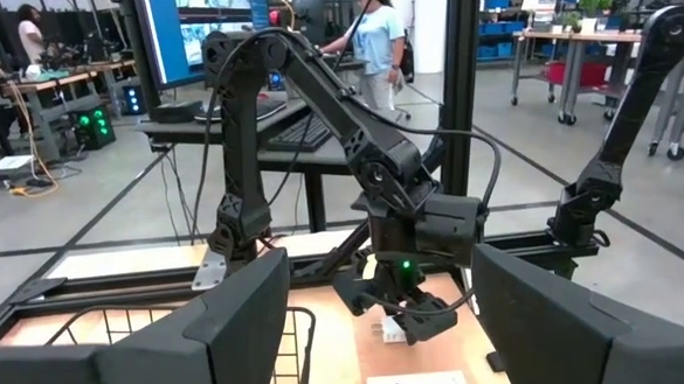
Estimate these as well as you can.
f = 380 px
Could you tell me how far apart the spot at (x=410, y=211) and the spot at (x=325, y=162) really are?
Answer:
70.2 centimeters
Please identify which of the spot at (x=410, y=211) and the spot at (x=637, y=322) is nearest the camera.
Answer:
the spot at (x=637, y=322)
From where this photo was taken, how far away is the spot at (x=609, y=70)?
Answer:
440.9 centimeters
How much is the distance from the spot at (x=637, y=322) to the spot at (x=32, y=27)?
Answer:
569.9 centimeters
I need the actual distance from the spot at (x=530, y=189) to the spot at (x=609, y=70), not the on-screen one.
Answer:
270.1 centimeters
The spot at (x=405, y=175) — depth?
Answer:
40.8 centimeters
how far away is the spot at (x=530, y=189) from the camera in this shot
Answer:
287.3 centimeters
